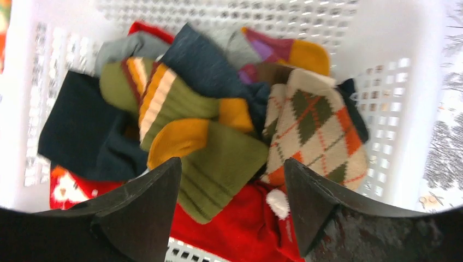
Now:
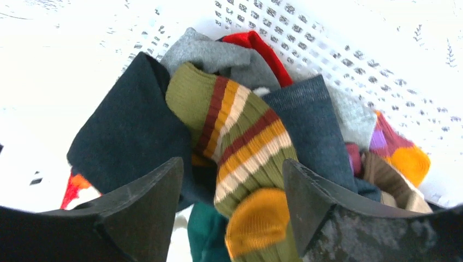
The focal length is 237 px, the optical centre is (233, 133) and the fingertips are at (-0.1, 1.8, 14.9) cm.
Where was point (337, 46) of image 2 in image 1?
out of view
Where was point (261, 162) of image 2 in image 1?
[160, 101]
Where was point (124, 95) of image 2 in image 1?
[66, 102]
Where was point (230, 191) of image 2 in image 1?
[147, 132]
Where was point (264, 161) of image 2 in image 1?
[164, 99]
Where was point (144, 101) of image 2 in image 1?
[83, 101]
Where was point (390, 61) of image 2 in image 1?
out of view
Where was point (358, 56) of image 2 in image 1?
out of view
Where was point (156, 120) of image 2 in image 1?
[99, 113]
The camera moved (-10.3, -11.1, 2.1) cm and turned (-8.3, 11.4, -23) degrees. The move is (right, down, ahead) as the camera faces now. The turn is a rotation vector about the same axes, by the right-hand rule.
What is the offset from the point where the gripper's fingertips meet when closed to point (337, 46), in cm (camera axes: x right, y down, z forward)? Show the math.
Same point in image 1: out of view, so can't triangulate
Estimated depth: about 15.0 cm
Right of the camera = (x - centre x) * depth / focal length = (337 - 233) * 15.0 / 237 = 6.6 cm
Down from the camera = (y - centre y) * depth / focal length = (46 - 133) * 15.0 / 237 = -5.5 cm
Offset = (right, down, depth) - fingertips = (6.6, -5.5, 15.0) - (-0.1, 1.8, 14.9) = (6.7, -7.3, 0.1) cm
Between the fingers? no
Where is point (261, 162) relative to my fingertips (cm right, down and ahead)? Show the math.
Same point in image 1: (160, 101)
Lens distortion: small
Without the rotation = (160, 101) rotated by (8.3, -11.4, 23) degrees = (130, 22)
Disparity in y = 22 - 162 = -140 px
Pixels from centre = 22 - 133 = -111 px
Depth = (focal length * move down - pixels from centre * move ahead) / disparity = (237 * (-11.1) - (-111) * 2.1) / (-140) = (-2630.7 - (-233.1)) / (-140) = -2397.6 / (-140) = 17.1 cm
Right of the camera = (x - centre x) * depth / focal length = (261 - 233) * 17.1 / 237 = 2.0 cm
Down from the camera = (y - centre y) * depth / focal length = (162 - 133) * 17.1 / 237 = 2.1 cm
Offset = (right, down, depth) - fingertips = (2.0, 2.1, 17.1) - (-0.1, 1.8, 14.9) = (2.1, 0.3, 2.2) cm
Between the fingers? no
